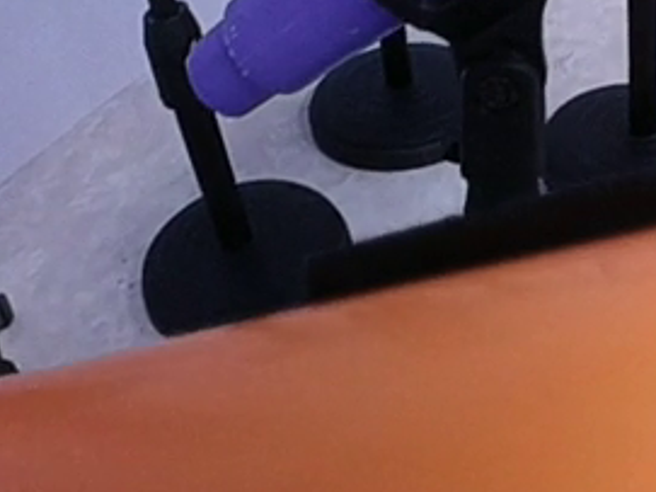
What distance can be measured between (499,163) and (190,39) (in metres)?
0.17

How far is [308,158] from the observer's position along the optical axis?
1.625ft

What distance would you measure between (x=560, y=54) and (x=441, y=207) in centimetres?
16.3

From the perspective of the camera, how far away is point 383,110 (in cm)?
48.9

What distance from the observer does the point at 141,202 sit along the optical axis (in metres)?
0.50

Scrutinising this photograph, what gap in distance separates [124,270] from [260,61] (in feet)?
0.89

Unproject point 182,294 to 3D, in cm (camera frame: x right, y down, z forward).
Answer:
(-7.2, 2.3, 41.9)

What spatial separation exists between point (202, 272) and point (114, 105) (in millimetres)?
214

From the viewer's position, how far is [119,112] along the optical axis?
574 mm

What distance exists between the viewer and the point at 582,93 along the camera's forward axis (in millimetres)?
497

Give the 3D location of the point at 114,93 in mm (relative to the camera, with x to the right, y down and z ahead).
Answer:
(-153, -107, 593)

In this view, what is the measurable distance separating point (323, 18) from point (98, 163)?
372mm

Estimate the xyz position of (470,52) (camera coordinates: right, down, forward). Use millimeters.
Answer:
(34, -47, 203)

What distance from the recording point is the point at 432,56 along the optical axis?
0.52 metres

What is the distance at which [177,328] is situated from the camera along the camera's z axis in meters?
0.41

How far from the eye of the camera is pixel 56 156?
0.55 meters

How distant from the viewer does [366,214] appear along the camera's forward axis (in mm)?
451
